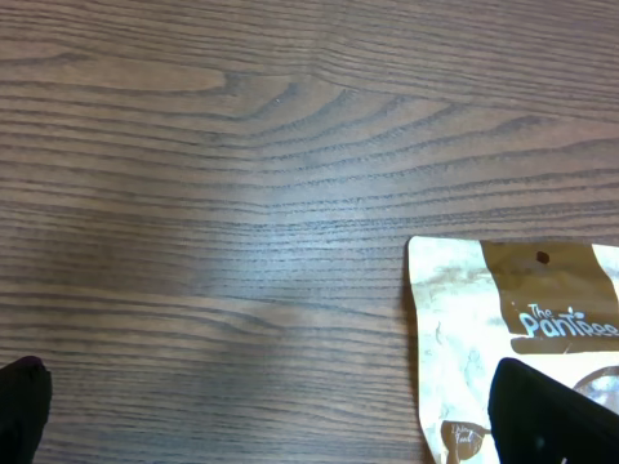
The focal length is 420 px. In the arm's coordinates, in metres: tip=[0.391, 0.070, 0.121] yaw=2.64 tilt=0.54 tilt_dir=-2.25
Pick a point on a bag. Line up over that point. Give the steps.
Bag: at (562, 307)
Where the gripper would land: (237, 314)
Offset right in the image ≈ 0.176 m
Offset up in the image ≈ 0.005 m
Image right, in the arm's axes = (cos(yaw), sin(yaw)) = (cos(2.64), sin(2.64)) = (-0.877, 0.481)
Image up, in the arm's axes = (-sin(yaw), cos(yaw)) = (-0.481, -0.877)
Move = offset right * image right + offset up * image up = 0.176 * (-0.877, 0.481) + 0.005 * (-0.481, -0.877) = (-0.157, 0.080) m
Target = tip + move = (0.391, 0.070) + (-0.157, 0.080) = (0.234, 0.150) m
Length of the move = sqrt((-0.157)^2 + 0.080^2) = 0.176 m
Lined up before the move (within 0.02 m)? 0.176 >= 0.02, so no
